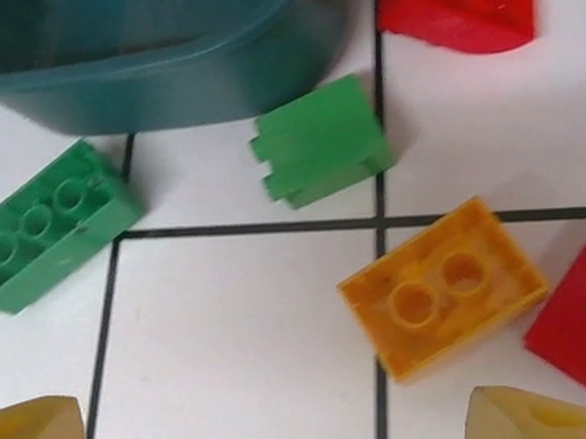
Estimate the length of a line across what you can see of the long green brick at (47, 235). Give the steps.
Physical span ~ 3.6 cm
Edges: (14, 193), (74, 269)
Apparent span = sqrt((74 - 14)**2 + (269 - 193)**2) = 97 px
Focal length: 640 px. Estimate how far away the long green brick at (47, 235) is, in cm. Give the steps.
Distance = focal length * physical span / apparent span = 640 * 3.6 / 97 = 23.8 cm
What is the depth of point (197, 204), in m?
0.236
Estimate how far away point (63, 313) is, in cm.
23.9
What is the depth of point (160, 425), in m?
0.211
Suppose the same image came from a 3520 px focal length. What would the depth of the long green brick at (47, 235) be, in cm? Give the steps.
Distance = focal length * physical span / apparent span = 3520 * 3.6 / 97 = 130.6 cm
